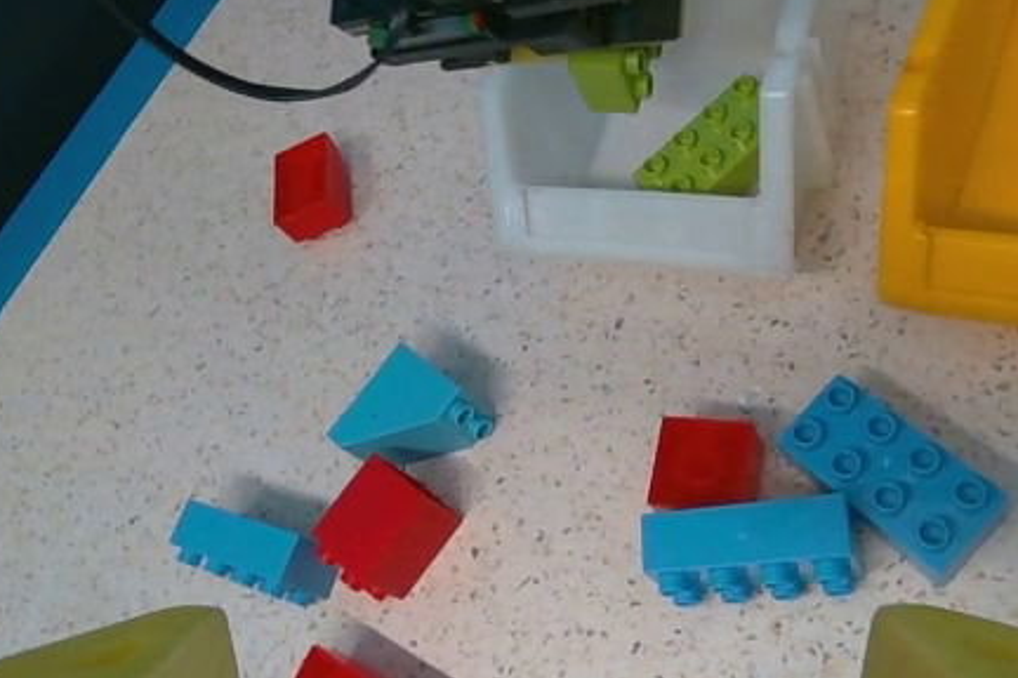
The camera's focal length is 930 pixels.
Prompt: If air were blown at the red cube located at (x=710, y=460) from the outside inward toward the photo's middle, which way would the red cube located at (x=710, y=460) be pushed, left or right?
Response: left

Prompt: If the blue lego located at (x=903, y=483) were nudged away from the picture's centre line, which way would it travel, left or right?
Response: right

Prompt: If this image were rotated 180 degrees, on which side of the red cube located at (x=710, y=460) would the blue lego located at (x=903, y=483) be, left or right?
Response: left

